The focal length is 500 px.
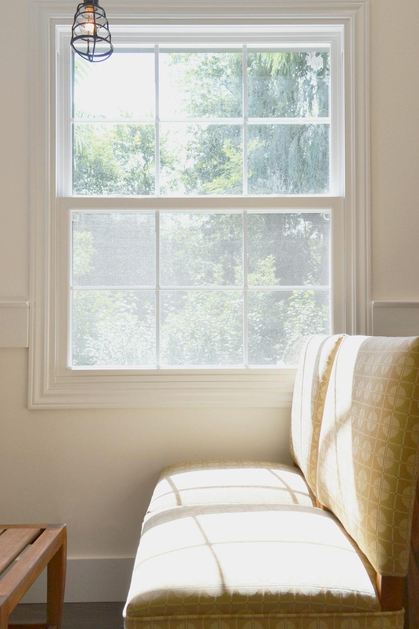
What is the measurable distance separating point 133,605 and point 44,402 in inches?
47.7

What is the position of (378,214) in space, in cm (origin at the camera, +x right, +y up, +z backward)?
(73, 43, -218)

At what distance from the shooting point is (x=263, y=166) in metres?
2.25

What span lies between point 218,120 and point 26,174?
866mm

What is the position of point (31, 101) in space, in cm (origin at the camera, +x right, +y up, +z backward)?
(-76, 91, -216)

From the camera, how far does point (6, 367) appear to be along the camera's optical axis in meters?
2.13

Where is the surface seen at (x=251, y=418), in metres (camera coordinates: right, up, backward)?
(0.18, -0.45, -2.14)

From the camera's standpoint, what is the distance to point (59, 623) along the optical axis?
5.38ft

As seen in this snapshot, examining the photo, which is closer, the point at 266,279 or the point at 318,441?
the point at 318,441

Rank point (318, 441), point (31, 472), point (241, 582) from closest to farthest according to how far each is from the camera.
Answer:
point (241, 582), point (318, 441), point (31, 472)

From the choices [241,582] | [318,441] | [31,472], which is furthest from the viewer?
[31,472]

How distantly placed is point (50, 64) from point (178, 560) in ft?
6.64

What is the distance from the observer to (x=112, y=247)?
2.21 meters

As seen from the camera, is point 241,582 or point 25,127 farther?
point 25,127

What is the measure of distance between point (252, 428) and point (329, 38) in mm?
1748

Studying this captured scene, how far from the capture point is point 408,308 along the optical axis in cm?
213

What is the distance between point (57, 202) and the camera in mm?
2178

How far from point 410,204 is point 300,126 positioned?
1.95ft

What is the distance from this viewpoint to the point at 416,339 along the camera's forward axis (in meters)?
1.11

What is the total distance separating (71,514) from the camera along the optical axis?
6.91 feet

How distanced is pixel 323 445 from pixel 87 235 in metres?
1.35

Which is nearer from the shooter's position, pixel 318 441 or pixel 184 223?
pixel 318 441

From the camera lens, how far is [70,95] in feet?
7.35
